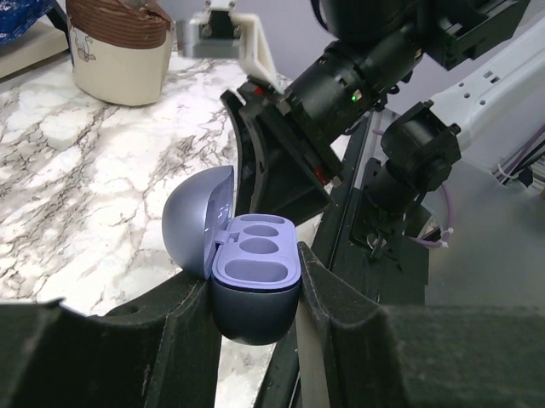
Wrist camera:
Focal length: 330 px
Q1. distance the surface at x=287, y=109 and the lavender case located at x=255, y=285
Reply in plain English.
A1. About 149 millimeters.

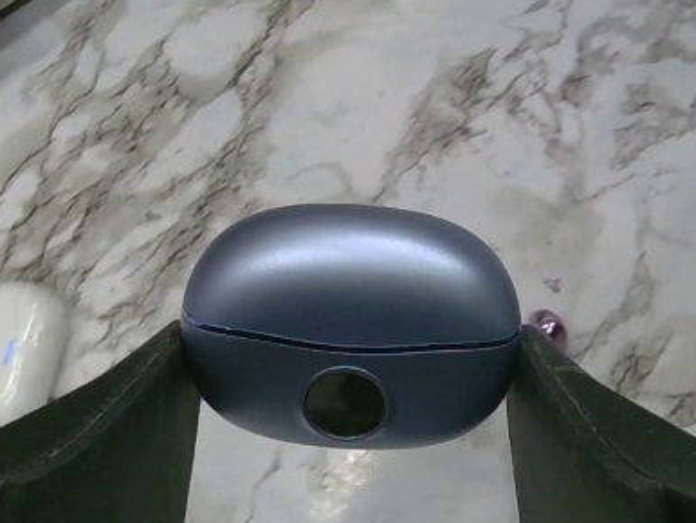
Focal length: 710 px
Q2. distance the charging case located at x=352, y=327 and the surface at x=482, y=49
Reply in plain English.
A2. About 310 millimeters.

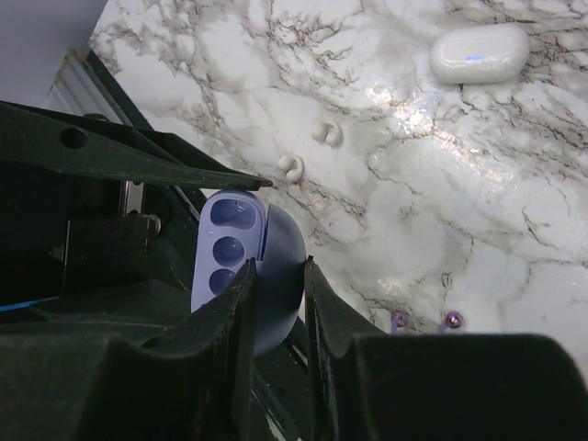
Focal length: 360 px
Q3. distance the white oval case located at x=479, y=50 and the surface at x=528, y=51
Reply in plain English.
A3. About 32 millimeters.

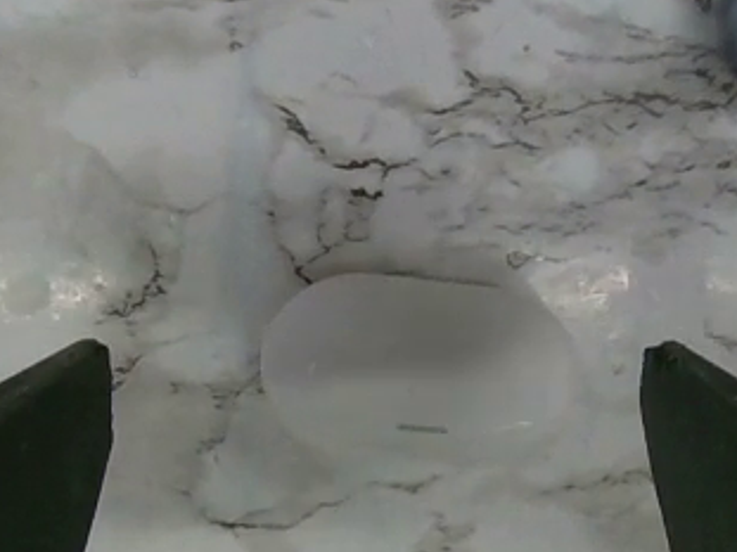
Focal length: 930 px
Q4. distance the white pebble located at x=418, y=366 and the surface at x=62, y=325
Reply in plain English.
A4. About 79 millimeters.

